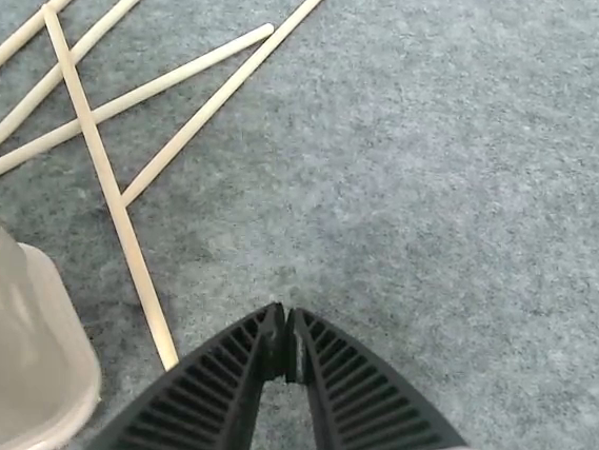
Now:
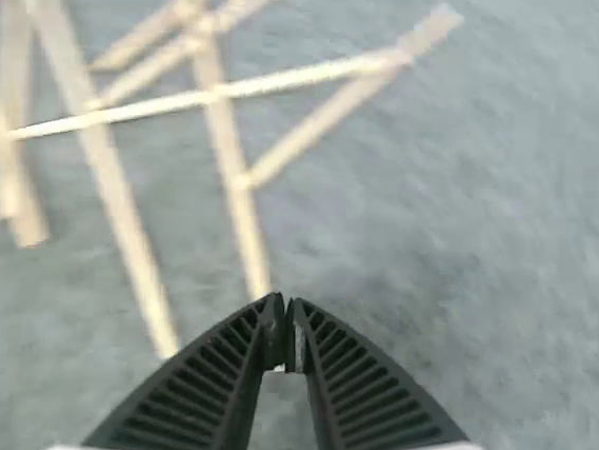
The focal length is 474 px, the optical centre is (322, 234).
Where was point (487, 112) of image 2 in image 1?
[383, 78]
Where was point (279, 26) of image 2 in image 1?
[143, 30]
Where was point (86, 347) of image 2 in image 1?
out of view
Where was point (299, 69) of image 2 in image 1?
[172, 71]
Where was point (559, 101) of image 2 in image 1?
[455, 54]
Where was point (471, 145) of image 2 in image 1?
[371, 116]
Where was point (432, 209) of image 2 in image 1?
[340, 190]
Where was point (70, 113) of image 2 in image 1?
out of view
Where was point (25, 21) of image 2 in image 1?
out of view
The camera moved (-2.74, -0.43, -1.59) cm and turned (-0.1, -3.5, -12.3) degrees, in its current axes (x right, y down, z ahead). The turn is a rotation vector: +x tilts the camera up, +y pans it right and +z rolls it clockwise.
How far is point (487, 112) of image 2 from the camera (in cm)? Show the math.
Match in image 1: (383, 78)
Lens distortion: small
Without the rotation = (383, 78) rotated by (0.1, 3.5, 12.3) degrees = (445, 95)
Parallax in x = 445 - 487 = -42 px
Pixels from centre = 445 - 322 = 123 px
Depth = (focal length * move right - pixels from centre * move ahead) / parallax = (474 * (-2.74) - 123 * (-1.59)) / (-42) = (-1298.76 - (-195.57)) / (-42) = -1103.19 / (-42) = 26.3 cm
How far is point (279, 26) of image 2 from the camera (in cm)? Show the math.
Match in image 1: (143, 30)
Lens distortion: small
Without the rotation = (143, 30) rotated by (0.1, 3.5, 12.3) degrees = (221, 3)
Parallax in x = 221 - 279 = -58 px
Pixels from centre = 221 - 322 = -101 px
Depth = (focal length * move right - pixels from centre * move ahead) / parallax = (474 * (-2.74) - (-101) * (-1.59)) / (-58) = (-1298.76 - 160.59) / (-58) = -1459.35 / (-58) = 25.2 cm
